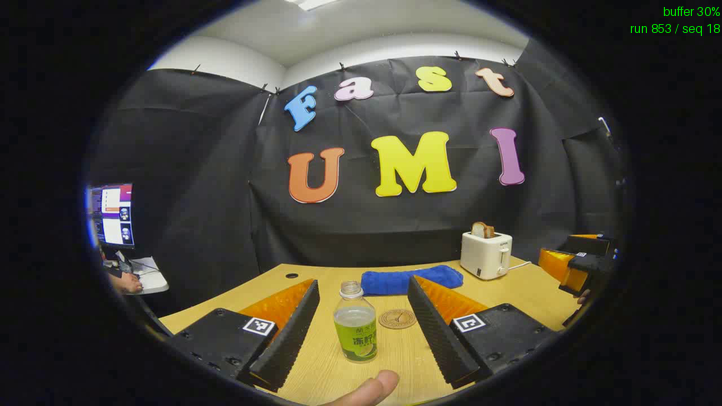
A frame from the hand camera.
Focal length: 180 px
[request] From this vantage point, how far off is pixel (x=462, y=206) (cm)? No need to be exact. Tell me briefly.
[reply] It's 63 cm away.
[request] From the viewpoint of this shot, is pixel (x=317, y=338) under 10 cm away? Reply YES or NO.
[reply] NO
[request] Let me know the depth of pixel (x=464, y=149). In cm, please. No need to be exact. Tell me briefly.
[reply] Pixel (x=464, y=149) sits about 64 cm away.
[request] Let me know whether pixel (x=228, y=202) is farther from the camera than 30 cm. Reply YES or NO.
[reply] YES
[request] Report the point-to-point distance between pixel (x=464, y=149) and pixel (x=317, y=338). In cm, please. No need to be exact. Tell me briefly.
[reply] Looks like 86 cm.
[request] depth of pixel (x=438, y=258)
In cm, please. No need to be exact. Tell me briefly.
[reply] 66 cm or so.
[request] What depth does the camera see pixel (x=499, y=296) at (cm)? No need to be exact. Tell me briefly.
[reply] 31 cm, roughly.
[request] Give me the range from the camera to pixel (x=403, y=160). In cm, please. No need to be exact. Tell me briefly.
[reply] It's 68 cm away.
